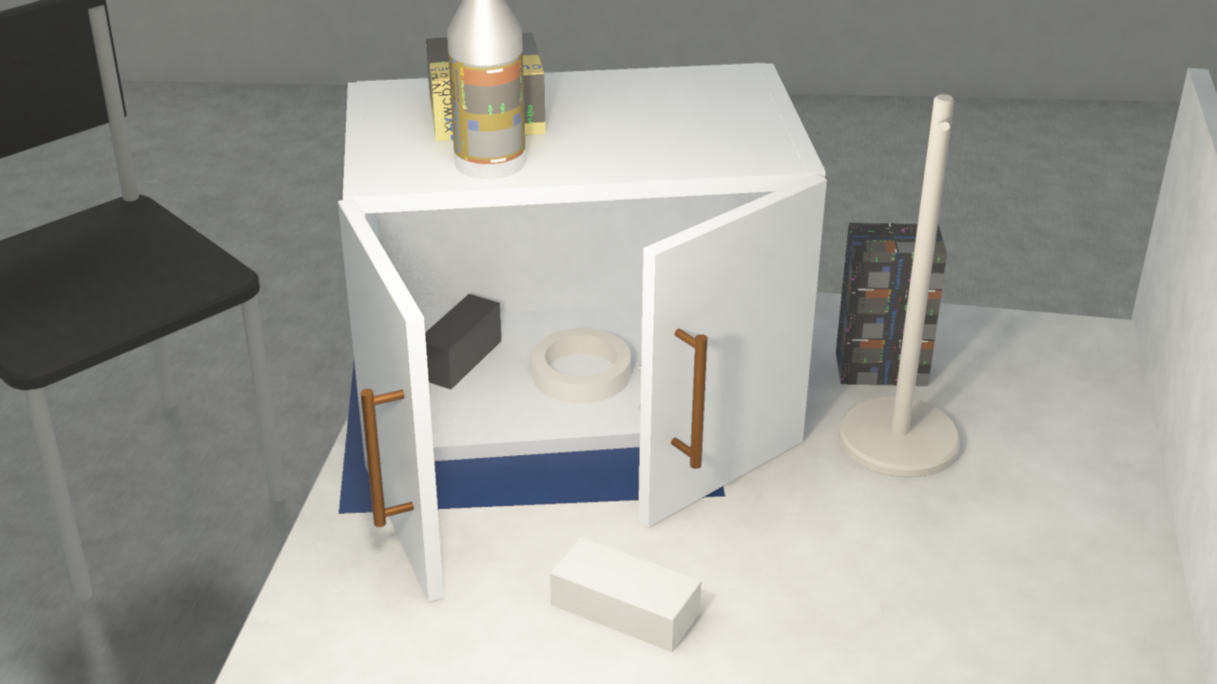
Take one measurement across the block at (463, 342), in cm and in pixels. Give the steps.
Real size: about 6.3 cm
Edges: (440, 318), (481, 360)
Apparent size = sqrt((481 - 440)^2 + (360 - 318)^2) = 59 px
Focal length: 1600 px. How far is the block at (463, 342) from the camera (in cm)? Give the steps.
Depth = focal length * real size / apparent size = 1600 * 6.3 / 59 = 170.8 cm
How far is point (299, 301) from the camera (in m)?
3.418
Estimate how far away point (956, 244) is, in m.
3.628
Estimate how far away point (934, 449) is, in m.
1.578
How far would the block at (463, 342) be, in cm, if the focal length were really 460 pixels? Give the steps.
Depth = focal length * real size / apparent size = 460 * 6.3 / 59 = 49.1 cm
